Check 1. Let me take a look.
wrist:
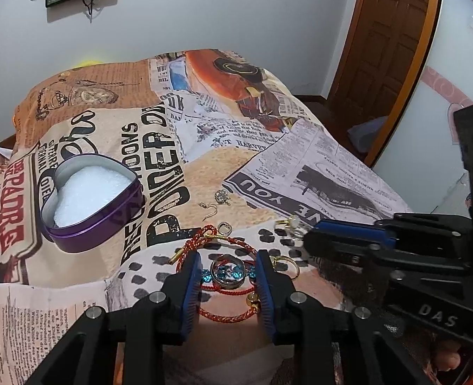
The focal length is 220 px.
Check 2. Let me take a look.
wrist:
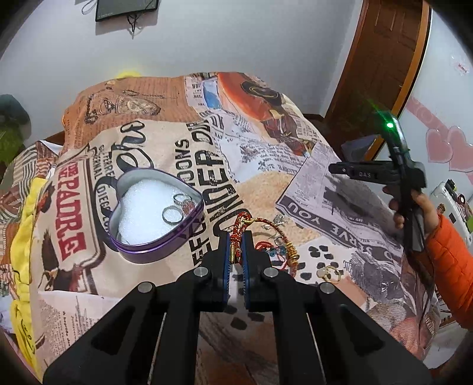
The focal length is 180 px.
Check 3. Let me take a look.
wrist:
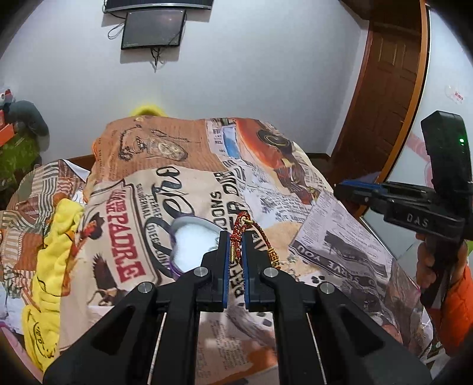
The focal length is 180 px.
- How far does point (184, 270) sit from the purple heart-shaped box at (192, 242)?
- 0.047 metres
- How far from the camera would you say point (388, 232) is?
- 0.957 metres
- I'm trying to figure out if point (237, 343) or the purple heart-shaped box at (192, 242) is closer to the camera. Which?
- point (237, 343)
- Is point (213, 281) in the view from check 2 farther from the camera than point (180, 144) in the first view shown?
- no
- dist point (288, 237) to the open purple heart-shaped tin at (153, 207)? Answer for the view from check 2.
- 0.138 metres
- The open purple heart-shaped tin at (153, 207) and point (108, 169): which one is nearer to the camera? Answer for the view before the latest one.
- the open purple heart-shaped tin at (153, 207)
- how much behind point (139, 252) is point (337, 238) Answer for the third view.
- 0.117 metres
